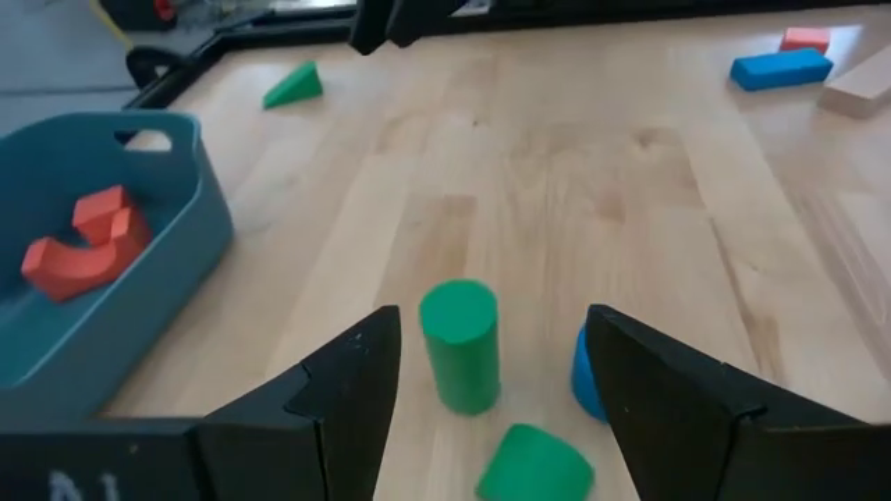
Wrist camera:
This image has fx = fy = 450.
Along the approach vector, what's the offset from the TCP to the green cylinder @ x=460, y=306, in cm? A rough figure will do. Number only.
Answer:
6
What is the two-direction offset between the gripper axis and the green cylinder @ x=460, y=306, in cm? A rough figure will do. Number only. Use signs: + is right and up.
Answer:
(-1, -2)
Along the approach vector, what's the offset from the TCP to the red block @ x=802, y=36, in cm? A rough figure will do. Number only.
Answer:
31
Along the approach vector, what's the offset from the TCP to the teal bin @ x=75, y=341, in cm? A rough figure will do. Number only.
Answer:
8
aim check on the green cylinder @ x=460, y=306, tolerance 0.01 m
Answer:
no
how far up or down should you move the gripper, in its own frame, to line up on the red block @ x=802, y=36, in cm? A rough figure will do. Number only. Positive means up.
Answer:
10
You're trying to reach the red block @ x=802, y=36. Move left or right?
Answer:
right
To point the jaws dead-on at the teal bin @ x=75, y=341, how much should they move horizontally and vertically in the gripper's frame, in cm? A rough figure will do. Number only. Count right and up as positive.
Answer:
(-18, -5)
